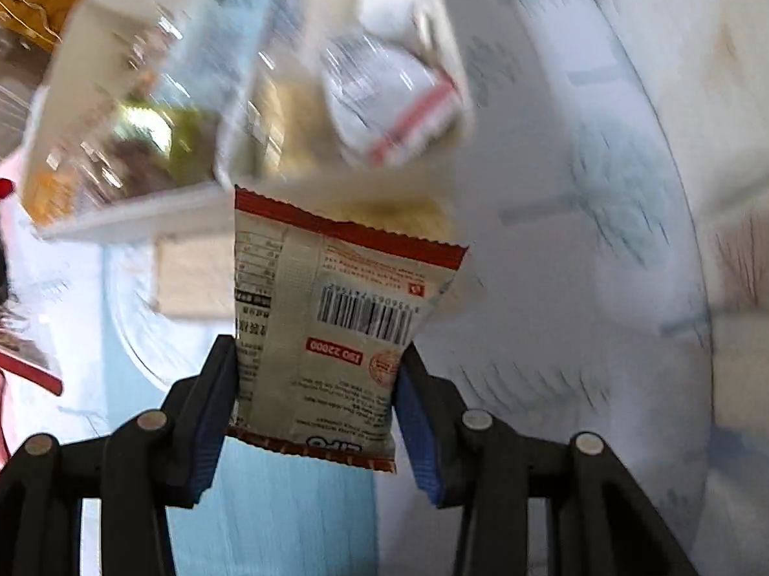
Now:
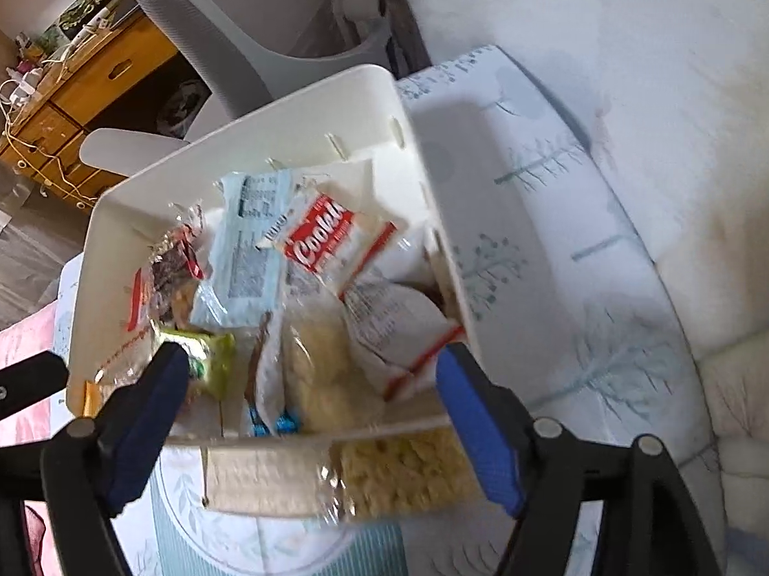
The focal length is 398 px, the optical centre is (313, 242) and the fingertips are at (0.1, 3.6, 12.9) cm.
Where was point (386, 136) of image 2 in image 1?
out of view
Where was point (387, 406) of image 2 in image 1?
[365, 171]
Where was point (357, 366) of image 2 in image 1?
[335, 128]
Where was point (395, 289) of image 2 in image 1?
[383, 49]
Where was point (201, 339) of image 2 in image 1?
[165, 114]
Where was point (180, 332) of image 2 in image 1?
[144, 106]
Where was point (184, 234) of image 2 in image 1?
[164, 39]
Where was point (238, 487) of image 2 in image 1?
[188, 282]
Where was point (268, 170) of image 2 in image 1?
out of view
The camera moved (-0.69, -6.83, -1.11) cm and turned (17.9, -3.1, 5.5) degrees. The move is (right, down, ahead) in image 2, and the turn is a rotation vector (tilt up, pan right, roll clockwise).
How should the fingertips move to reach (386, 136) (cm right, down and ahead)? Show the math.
In image 1: out of view, so can't triangulate
Depth by eye ≈ 33.7 cm
Right of the camera ≈ 6.4 cm
Down from the camera ≈ -9.3 cm
From the fingertips = (right, down, depth) - fingertips = (6.4, -9.3, 33.7) - (0.1, 3.6, 12.9) = (6.3, -12.9, 20.8) cm
If I closed now, would that point be between the fingertips? no
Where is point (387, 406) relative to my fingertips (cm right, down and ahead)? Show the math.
In image 1: (365, 171)
Lens distortion: too large to triangulate
Depth by eye ≈ 22.1 cm
Right of the camera ≈ 4.4 cm
Down from the camera ≈ 9.9 cm
From the fingertips = (right, down, depth) - fingertips = (4.4, 9.9, 22.1) - (0.1, 3.6, 12.9) = (4.3, 6.3, 9.2) cm
If I closed now, would that point be between the fingertips? no
